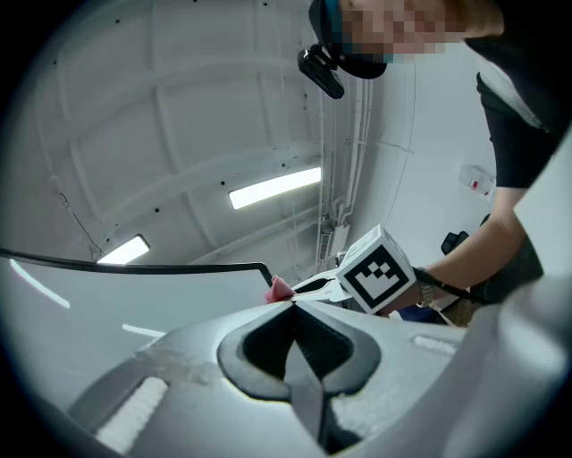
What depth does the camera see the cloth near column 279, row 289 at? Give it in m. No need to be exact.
0.21 meters
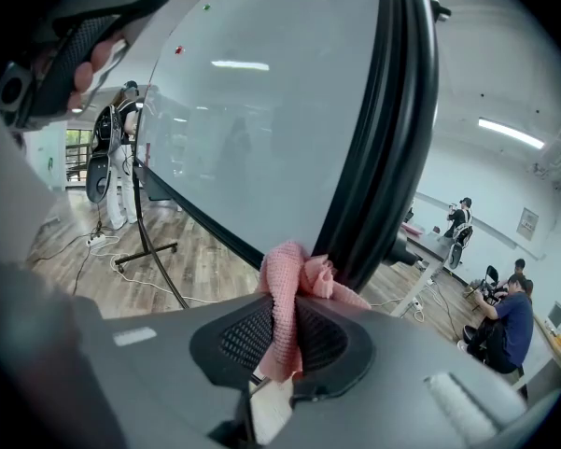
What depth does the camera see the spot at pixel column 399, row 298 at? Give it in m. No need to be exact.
1.25 meters
